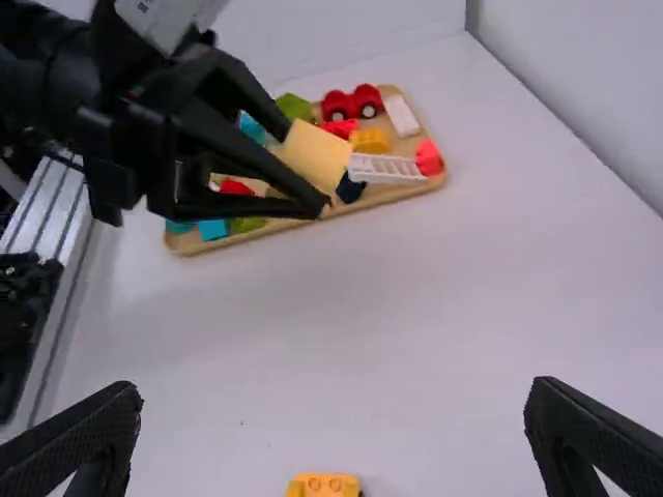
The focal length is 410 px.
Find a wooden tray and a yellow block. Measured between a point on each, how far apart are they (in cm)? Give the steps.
Wooden tray: at (188, 243), depth ≈ 53.0 cm
Yellow block: at (316, 154), depth ≈ 19.9 cm
Difference in the image plane ≈ 18.4 cm
Depth difference = 53.0 − 19.9 = 33.1 cm
Distance = √(difference in the image plane² + depth difference²) = √(18.4² + 33.1²) = 37.9 cm
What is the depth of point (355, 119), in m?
0.633
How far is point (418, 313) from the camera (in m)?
0.406
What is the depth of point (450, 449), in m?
0.322
